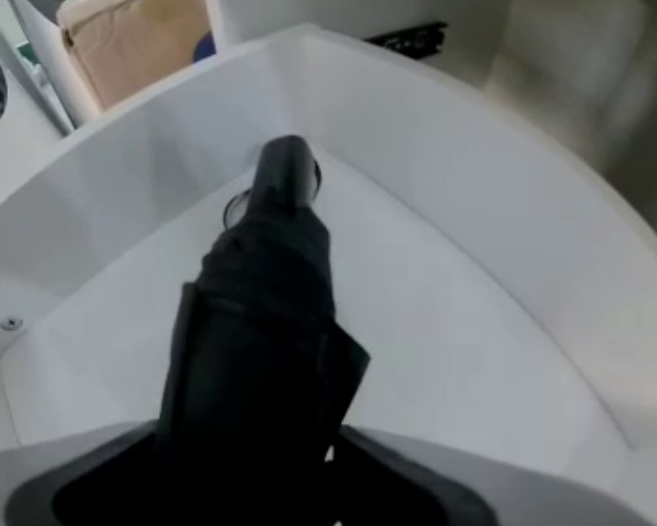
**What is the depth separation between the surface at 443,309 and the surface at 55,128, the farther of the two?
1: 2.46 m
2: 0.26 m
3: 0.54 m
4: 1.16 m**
2

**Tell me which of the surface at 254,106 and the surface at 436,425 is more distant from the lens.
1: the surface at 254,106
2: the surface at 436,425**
1

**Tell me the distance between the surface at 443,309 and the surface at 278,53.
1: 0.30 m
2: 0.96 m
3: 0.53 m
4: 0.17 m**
4

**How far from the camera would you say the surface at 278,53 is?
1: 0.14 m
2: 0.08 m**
1

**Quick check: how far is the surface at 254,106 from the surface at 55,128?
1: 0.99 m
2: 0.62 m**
2

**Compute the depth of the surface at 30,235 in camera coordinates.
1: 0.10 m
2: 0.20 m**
1

